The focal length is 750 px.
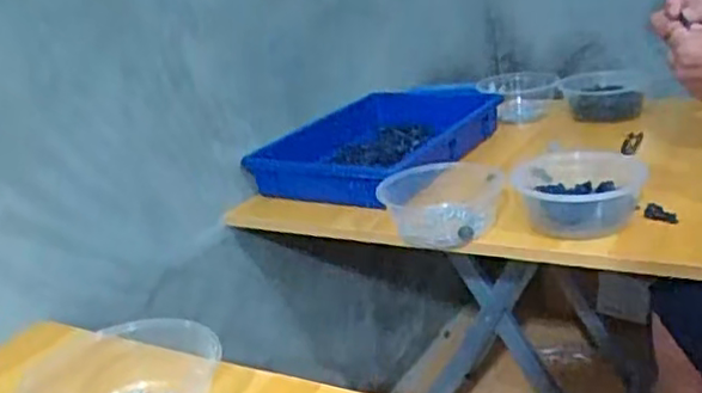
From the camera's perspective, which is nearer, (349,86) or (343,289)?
(343,289)

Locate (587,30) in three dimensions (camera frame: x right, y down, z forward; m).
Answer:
(0.445, -0.312, 1.385)

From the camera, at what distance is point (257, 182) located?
0.932m

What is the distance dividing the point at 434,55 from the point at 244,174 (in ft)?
1.764

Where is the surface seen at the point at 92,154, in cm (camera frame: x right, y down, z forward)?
(-25.4, -4.1, 75.0)

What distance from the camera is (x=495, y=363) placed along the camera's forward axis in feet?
4.004

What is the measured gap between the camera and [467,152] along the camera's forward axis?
101.6cm

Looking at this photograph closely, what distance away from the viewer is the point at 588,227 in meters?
0.744

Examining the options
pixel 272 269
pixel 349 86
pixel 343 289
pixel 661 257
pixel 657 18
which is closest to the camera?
pixel 661 257

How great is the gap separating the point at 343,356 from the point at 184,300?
0.374 m

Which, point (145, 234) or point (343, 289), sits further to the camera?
point (343, 289)

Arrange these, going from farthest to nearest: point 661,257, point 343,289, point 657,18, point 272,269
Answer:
point 343,289 → point 272,269 → point 657,18 → point 661,257

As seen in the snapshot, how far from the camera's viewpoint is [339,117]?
3.180ft

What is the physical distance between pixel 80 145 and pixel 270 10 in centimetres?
50.1

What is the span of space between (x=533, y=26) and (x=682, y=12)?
0.600 metres

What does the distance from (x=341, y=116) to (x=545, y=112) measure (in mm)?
289

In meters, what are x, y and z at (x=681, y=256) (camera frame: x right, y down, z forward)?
(0.304, 0.055, 0.679)

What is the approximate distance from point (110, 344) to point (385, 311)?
0.658m

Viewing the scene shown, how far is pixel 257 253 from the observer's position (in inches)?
38.68

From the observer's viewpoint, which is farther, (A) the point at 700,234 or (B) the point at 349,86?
(B) the point at 349,86

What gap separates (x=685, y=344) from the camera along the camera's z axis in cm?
68.7

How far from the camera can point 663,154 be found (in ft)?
2.885

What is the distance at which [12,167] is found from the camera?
67.0 centimetres
